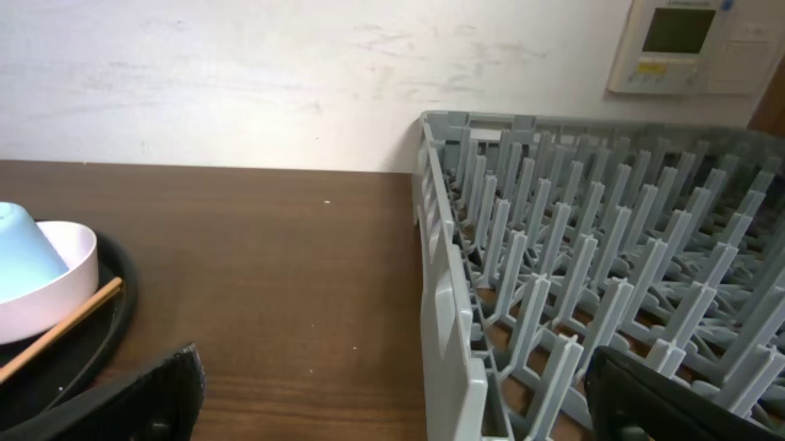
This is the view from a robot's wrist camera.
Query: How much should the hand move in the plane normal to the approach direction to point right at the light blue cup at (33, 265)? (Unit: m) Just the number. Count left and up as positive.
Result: (0.277, -0.088)
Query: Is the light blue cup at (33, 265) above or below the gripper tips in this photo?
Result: above
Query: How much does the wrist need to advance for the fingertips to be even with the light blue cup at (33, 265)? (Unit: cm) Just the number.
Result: 18.9
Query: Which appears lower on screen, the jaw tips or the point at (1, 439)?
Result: the point at (1, 439)
